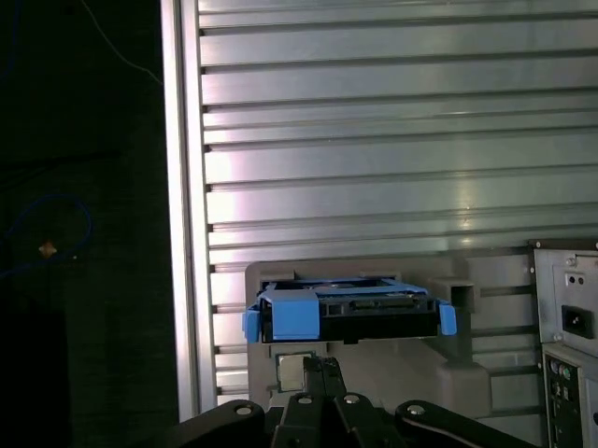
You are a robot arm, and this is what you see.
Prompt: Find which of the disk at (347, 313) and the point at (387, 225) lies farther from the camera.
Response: The point at (387, 225)

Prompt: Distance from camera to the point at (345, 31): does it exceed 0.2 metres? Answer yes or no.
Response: Yes

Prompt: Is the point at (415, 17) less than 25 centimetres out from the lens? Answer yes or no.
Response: No

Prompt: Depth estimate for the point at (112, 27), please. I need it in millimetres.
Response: 1191 millimetres

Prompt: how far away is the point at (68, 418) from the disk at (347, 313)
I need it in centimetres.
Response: 129.9 centimetres

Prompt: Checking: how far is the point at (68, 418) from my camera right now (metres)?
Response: 1.129 metres

